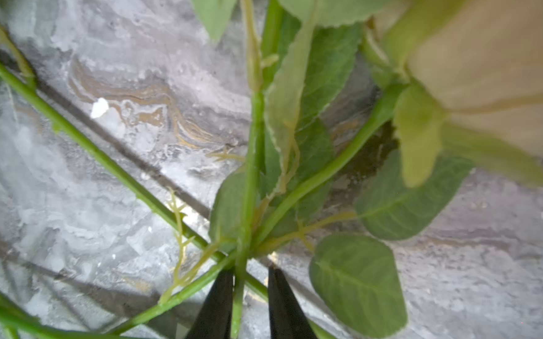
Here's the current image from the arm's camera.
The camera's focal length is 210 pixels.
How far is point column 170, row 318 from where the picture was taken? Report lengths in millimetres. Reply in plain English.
Around 126 millimeters.
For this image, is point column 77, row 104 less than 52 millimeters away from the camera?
No
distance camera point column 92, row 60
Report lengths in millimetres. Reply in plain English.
The depth is 89 millimeters.
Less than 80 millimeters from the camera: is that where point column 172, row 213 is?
No
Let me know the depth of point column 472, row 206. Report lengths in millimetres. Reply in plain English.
Looks like 103 millimeters.
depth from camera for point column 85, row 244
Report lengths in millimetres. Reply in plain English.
Point column 85, row 244 sits about 115 millimeters away.
